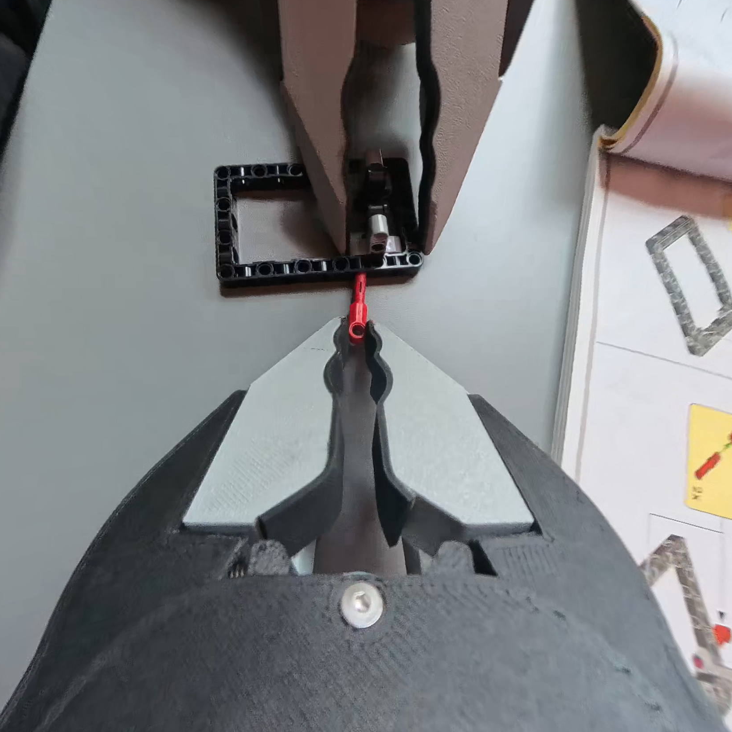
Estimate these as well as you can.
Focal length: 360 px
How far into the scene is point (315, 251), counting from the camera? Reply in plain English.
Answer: The estimated depth of point (315, 251) from the camera is 16.0 cm.
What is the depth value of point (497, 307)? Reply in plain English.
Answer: Along the camera's viewing axis, point (497, 307) is 16.1 cm out.
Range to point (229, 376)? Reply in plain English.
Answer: The depth at point (229, 376) is 14.5 cm.
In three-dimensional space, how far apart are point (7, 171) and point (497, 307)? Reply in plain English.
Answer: The direct distance between point (7, 171) and point (497, 307) works out to 22.9 cm.
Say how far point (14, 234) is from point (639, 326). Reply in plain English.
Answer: As the crow flies, point (14, 234) to point (639, 326) is 27.5 cm.
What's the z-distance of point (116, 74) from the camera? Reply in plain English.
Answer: Along the camera's viewing axis, point (116, 74) is 17.1 cm out.
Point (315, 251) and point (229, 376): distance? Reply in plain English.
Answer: In the real scene, point (315, 251) and point (229, 376) are separated by 6.7 cm, point to point.
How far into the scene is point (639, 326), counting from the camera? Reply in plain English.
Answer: Measured from the camera, point (639, 326) is 16.0 cm away.
